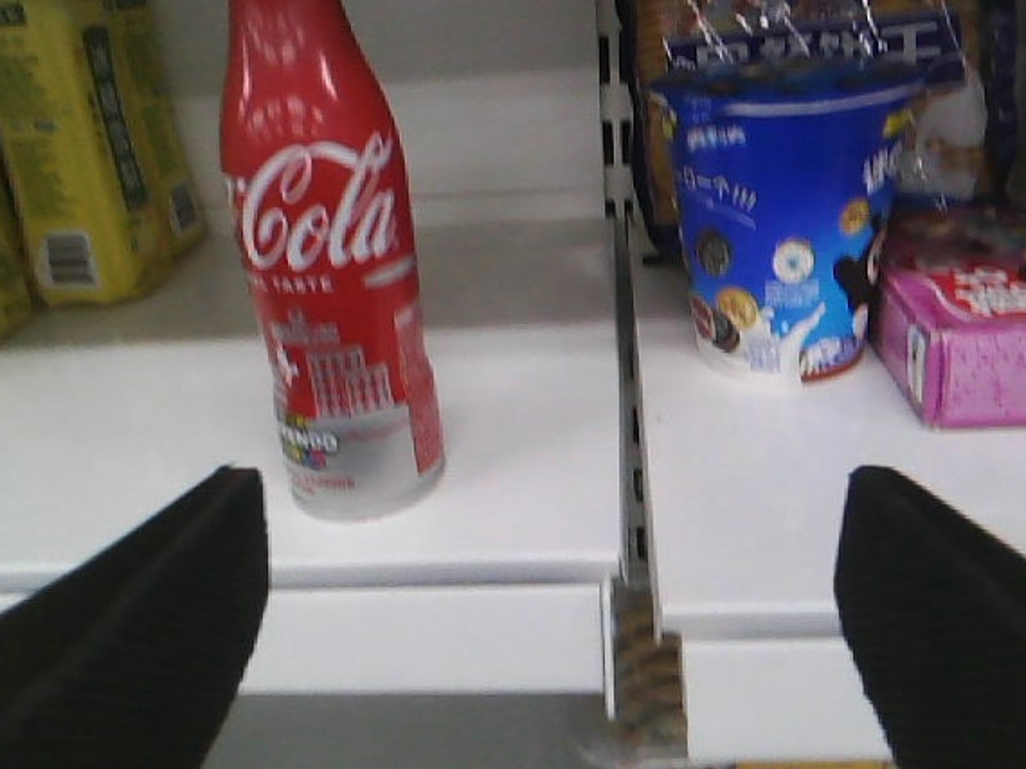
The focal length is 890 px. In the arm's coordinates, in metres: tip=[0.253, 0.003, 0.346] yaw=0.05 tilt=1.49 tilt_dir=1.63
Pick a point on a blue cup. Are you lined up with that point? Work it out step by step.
Blue cup: at (791, 211)
Going straight down, the gripper lands: below the image
Gap right in the image ~ 0.081 m
Gap up in the image ~ 0.196 m
Image right, in the arm's axes = (cos(yaw), sin(yaw)) = (cos(0.05), sin(0.05)) = (0.999, 0.050)
Image up, in the arm's axes = (-sin(yaw), cos(yaw)) = (-0.050, 0.999)
Move = gap right * image right + gap up * image up = 0.081 * (0.999, 0.050) + 0.196 * (-0.050, 0.999) = (0.071, 0.200) m
New position = tip + move = (0.253, 0.003) + (0.071, 0.200) = (0.324, 0.203) m
Length of the move = sqrt(0.071**2 + 0.200**2) = 0.212 m
Lined up (within 0.02 m)? 0.212 >= 0.02, so no
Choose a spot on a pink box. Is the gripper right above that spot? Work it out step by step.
Pink box: at (1008, 337)
Going straight down, the gripper lands: below the image
Gap right in the image ~ 0.143 m
Gap up in the image ~ 0.158 m
Image right, in the arm's axes = (cos(yaw), sin(yaw)) = (cos(0.05), sin(0.05)) = (0.999, 0.050)
Image up, in the arm's axes = (-sin(yaw), cos(yaw)) = (-0.050, 0.999)
Move = gap right * image right + gap up * image up = 0.143 * (0.999, 0.050) + 0.158 * (-0.050, 0.999) = (0.135, 0.165) m
New position = tip + move = (0.253, 0.003) + (0.135, 0.165) = (0.388, 0.168) m
Length of the move = sqrt(0.135**2 + 0.165**2) = 0.213 m
Lined up (within 0.02 m)? 0.213 >= 0.02, so no
